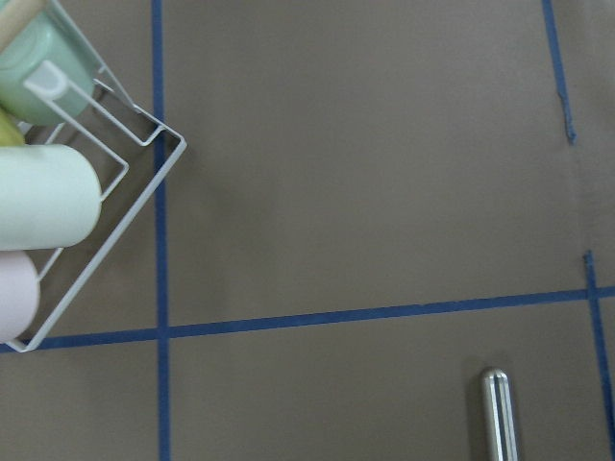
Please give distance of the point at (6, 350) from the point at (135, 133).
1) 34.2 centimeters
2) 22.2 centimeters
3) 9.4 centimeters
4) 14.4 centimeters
2)
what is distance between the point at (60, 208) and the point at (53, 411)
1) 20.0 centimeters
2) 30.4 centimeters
1)
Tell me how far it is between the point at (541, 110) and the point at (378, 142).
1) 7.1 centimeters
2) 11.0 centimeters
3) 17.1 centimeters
3)
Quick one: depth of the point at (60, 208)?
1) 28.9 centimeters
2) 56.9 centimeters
1)
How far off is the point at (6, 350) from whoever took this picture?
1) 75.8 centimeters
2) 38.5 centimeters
2)
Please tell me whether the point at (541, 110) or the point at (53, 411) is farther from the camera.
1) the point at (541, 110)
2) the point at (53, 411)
1)
